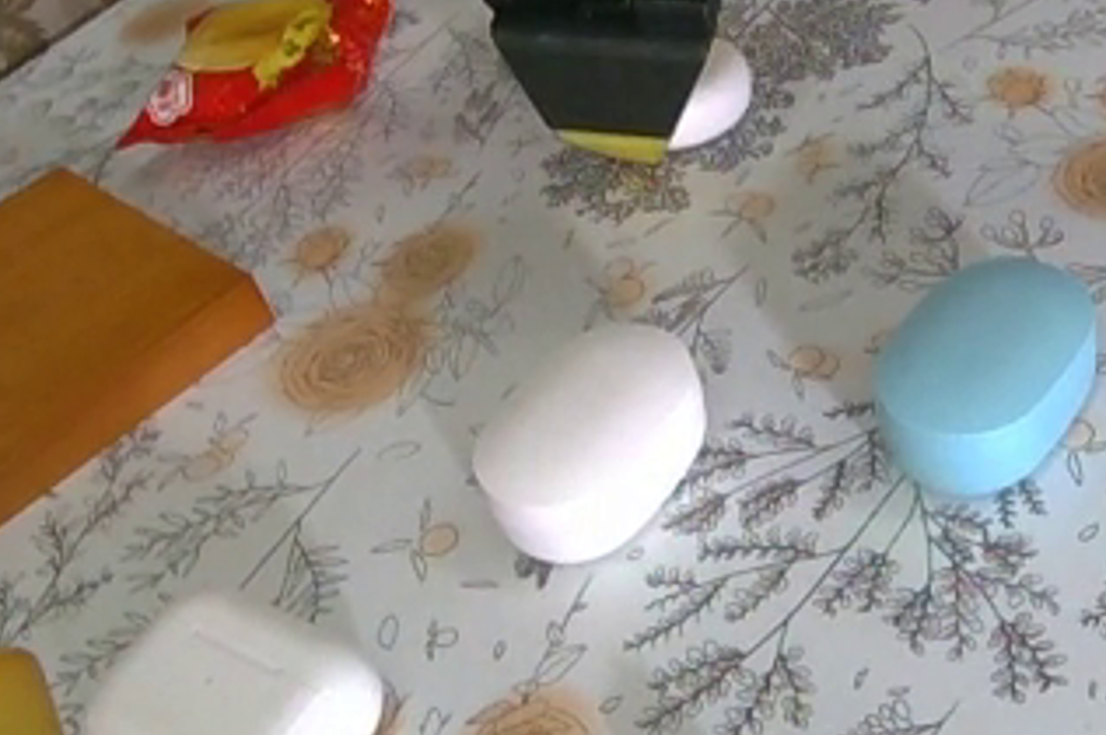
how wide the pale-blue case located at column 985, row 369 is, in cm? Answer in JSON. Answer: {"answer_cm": 5.9}
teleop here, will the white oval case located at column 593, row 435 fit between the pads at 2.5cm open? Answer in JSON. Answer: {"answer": false}
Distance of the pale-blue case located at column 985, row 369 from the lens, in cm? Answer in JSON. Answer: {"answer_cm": 29.5}
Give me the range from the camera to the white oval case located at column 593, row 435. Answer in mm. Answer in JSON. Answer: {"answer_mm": 300}
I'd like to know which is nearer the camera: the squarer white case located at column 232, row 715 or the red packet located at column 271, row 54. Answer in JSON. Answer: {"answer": "squarer white case"}
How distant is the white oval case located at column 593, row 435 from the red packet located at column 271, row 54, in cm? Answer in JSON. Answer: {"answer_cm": 24.0}
